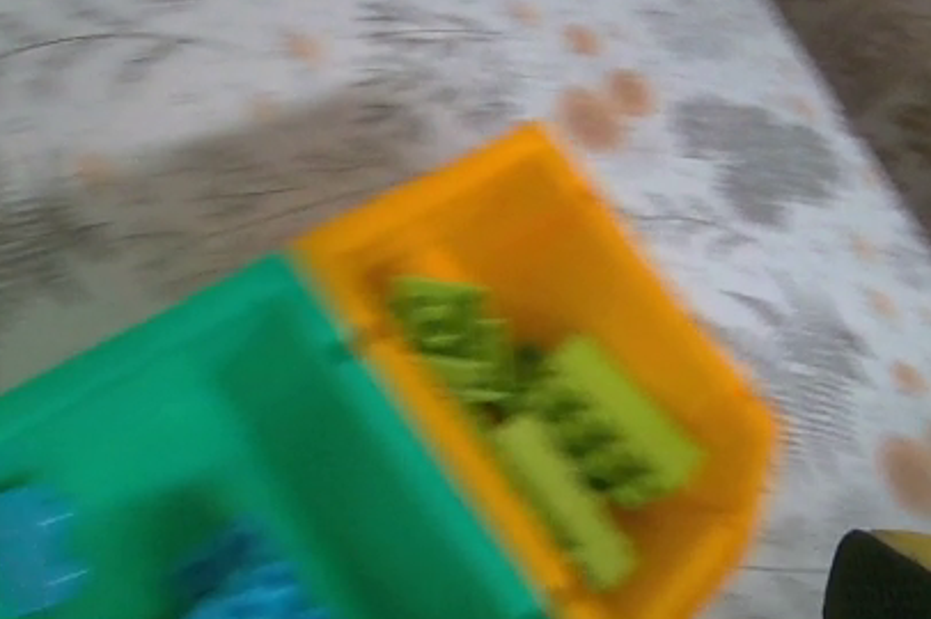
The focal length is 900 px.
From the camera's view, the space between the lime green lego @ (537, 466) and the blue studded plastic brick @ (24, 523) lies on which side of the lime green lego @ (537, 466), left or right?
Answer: Left.
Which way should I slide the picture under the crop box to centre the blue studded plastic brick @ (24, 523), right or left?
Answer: Right.
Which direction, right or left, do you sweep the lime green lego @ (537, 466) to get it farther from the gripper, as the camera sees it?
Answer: Right.
